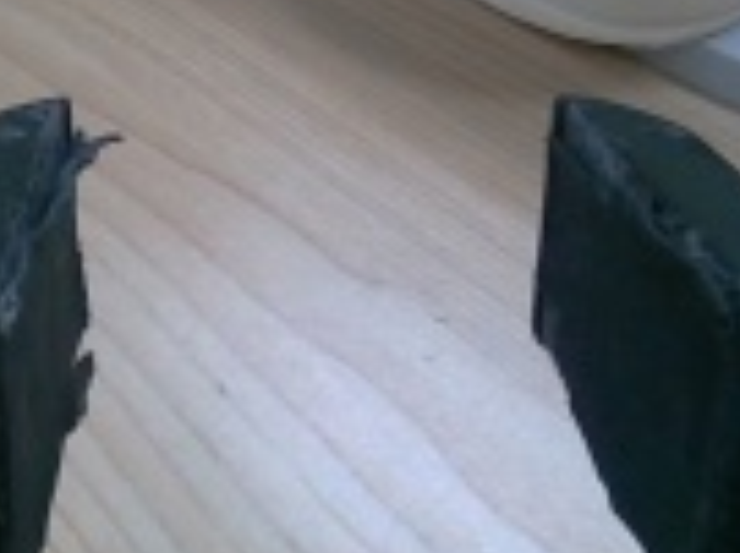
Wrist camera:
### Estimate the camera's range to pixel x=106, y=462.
21.1 cm

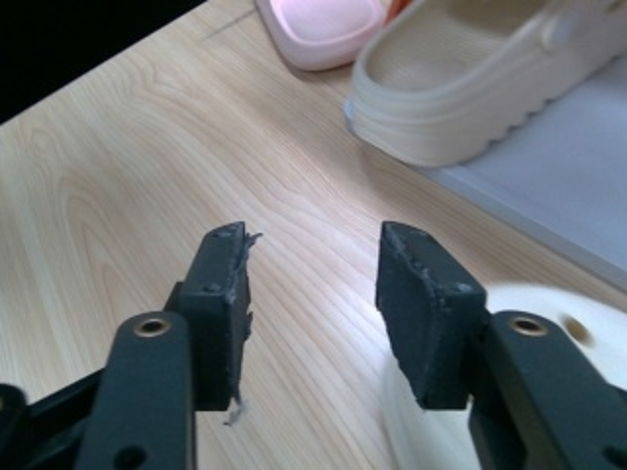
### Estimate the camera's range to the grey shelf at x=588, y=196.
22.7 cm

